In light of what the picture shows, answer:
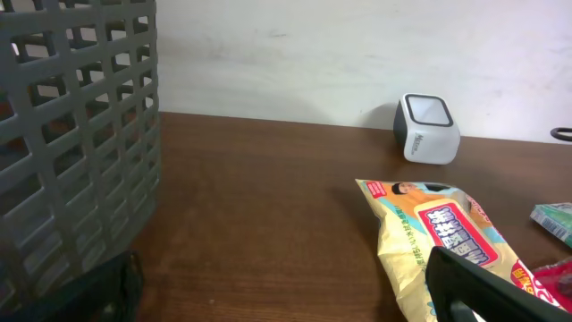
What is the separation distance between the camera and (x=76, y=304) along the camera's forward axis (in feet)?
0.219

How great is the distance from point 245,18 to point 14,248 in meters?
0.504

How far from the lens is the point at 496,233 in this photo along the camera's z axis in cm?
28.3

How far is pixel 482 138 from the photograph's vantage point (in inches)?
24.64

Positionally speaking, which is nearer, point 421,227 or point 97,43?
point 97,43

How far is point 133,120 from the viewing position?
0.846 ft

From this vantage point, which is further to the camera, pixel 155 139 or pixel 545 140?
pixel 545 140

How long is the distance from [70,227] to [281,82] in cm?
47.2

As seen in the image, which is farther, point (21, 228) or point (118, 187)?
point (118, 187)

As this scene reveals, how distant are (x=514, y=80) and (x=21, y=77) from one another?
737mm

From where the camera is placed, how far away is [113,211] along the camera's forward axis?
252 mm

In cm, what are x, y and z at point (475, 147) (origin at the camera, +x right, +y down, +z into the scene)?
(38.3, -3.0, 58.7)

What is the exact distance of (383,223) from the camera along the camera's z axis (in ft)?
1.020

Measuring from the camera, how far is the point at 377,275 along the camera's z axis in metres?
0.302

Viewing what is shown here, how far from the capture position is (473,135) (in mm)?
634

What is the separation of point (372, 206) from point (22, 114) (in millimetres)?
306

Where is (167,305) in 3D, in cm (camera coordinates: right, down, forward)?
(-10.7, 12.9, 25.9)

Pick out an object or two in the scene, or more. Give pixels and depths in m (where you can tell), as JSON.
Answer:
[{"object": "scanner", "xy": [428, 130], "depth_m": 0.487}, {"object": "yellow bag", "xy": [447, 241]}]
